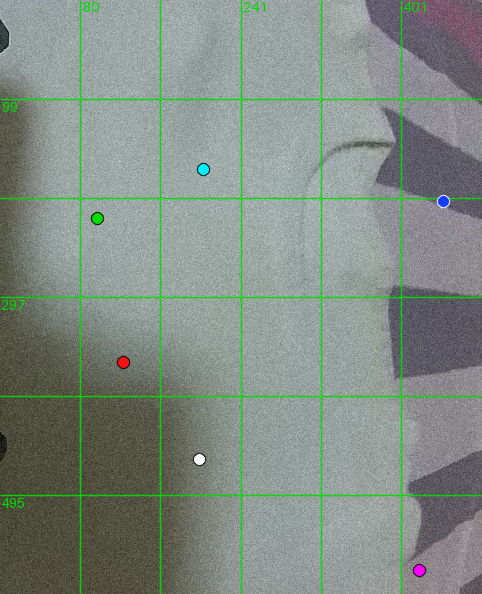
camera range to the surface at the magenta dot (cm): 29.4
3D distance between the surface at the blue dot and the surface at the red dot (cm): 25.1
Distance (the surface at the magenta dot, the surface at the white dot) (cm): 19.1
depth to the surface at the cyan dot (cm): 20.6
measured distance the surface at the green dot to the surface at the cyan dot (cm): 5.0
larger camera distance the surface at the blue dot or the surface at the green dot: surface at the blue dot
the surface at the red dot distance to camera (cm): 17.7
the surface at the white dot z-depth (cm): 19.3
